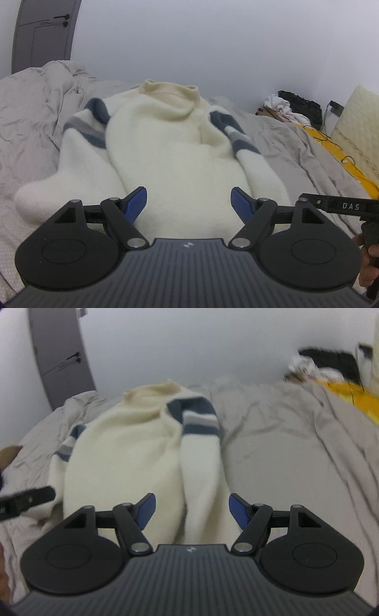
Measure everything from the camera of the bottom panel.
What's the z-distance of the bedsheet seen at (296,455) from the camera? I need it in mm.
333 mm.
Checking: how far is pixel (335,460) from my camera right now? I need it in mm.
299 mm.
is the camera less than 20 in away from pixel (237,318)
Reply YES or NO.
NO.
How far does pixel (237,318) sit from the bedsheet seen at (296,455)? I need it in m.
1.047 m.
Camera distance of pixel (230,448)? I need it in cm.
37.4 cm.
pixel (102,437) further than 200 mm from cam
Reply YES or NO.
YES.
